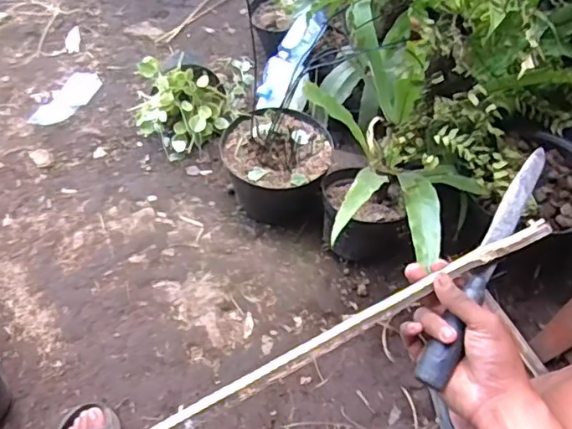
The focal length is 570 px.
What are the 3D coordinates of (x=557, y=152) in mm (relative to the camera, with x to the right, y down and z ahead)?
(539, -122, 1144)

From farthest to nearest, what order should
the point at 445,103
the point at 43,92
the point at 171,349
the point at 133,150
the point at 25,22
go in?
1. the point at 25,22
2. the point at 43,92
3. the point at 133,150
4. the point at 171,349
5. the point at 445,103

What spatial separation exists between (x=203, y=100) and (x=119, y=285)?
18.67 inches

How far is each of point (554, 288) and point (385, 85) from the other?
58.9cm

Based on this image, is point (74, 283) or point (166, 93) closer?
point (74, 283)

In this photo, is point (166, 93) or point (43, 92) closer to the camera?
point (166, 93)

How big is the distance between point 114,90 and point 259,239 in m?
0.640

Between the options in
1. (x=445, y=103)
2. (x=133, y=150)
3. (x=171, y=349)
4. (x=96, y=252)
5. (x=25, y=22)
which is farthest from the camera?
(x=25, y=22)

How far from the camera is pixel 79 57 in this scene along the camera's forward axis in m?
1.586

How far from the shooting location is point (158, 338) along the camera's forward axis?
3.471 ft

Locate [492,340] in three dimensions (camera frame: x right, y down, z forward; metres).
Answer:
(0.171, 0.105, 0.478)

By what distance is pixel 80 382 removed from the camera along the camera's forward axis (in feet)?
3.305

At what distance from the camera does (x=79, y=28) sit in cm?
166.9

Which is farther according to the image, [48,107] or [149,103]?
[48,107]

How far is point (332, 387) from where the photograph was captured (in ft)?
3.358

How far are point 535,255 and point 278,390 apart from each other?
634 millimetres

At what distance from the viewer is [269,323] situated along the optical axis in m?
1.089

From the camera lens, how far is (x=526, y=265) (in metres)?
1.245

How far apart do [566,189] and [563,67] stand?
0.365m

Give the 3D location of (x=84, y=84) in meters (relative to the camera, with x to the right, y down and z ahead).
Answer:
(-0.542, -0.350, 1.512)

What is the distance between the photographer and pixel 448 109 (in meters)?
0.853

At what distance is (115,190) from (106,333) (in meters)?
0.350

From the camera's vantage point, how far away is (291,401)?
100.3 cm
